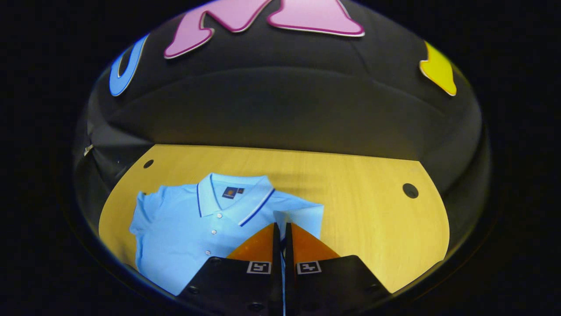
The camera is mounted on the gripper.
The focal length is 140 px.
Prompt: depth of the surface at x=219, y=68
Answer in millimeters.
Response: Depth: 180 millimeters.

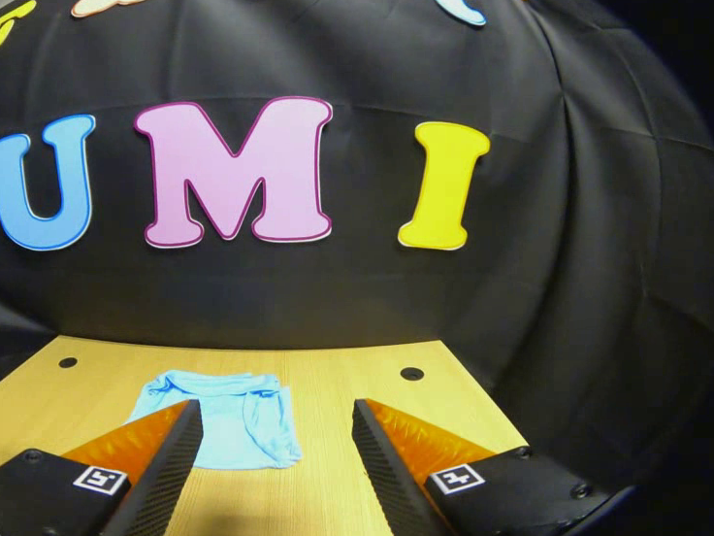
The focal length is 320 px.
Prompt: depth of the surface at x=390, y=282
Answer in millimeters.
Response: Depth: 699 millimeters.

